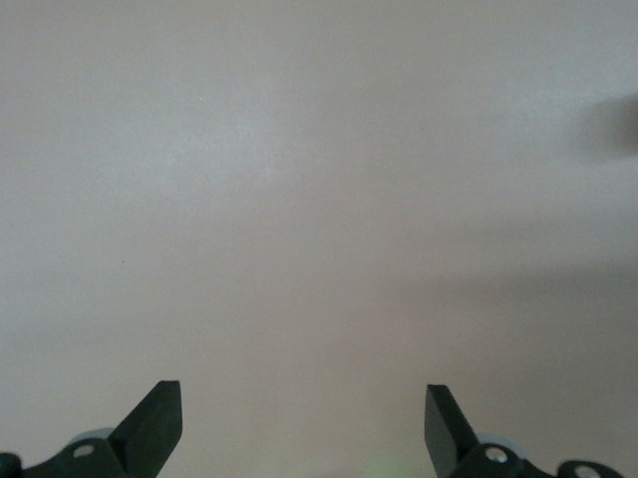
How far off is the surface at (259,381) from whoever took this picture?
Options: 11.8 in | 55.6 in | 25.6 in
25.6 in
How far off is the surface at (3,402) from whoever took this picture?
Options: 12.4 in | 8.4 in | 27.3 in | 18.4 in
27.3 in
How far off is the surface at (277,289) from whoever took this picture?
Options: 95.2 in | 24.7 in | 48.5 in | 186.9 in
24.7 in
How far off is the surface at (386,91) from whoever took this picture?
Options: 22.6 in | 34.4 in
22.6 in
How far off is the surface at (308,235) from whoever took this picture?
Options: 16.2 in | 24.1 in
24.1 in
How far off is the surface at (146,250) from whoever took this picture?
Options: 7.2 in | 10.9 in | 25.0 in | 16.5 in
25.0 in
